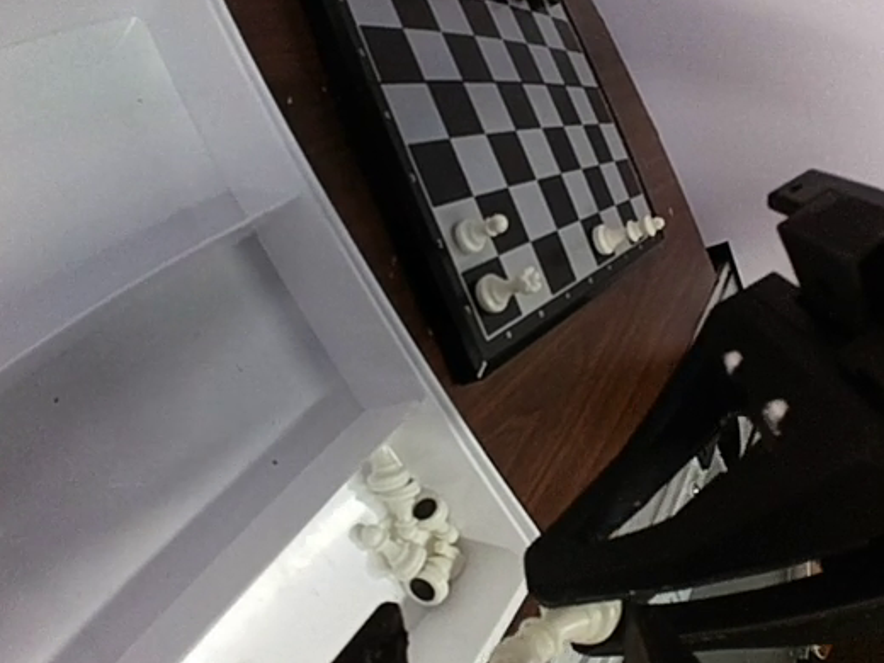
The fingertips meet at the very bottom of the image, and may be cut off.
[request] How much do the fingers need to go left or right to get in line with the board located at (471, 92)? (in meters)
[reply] Left: 0.025 m.
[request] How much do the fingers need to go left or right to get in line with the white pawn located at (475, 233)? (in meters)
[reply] Left: 0.020 m.
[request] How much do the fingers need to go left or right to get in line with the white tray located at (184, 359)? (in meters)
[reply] Left: 0.105 m.
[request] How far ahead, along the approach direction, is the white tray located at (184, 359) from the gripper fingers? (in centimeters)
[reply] 7.9 cm.
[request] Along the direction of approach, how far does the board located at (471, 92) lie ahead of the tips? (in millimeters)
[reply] 257 mm.
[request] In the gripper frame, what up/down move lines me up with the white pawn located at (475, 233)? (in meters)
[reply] Up: 0.022 m.
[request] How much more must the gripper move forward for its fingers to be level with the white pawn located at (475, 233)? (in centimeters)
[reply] 19.1 cm.
